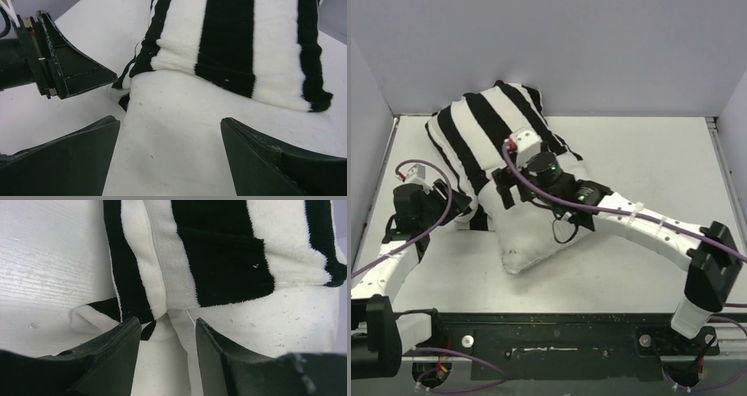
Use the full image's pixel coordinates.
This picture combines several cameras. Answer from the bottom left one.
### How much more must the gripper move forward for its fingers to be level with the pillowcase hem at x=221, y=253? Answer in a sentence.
The fingertips would draw level with the pillowcase hem at x=221, y=253 after a forward move of 6.1 cm.

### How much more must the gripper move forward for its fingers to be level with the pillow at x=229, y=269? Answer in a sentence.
The fingertips would draw level with the pillow at x=229, y=269 after a forward move of 5.0 cm.

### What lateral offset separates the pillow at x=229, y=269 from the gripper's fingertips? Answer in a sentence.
Measured left/right from the fingertips, the pillow at x=229, y=269 sits 5.9 cm to the right.

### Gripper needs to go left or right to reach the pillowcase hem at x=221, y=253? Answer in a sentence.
To center on the pillowcase hem at x=221, y=253, the arm must translate right.

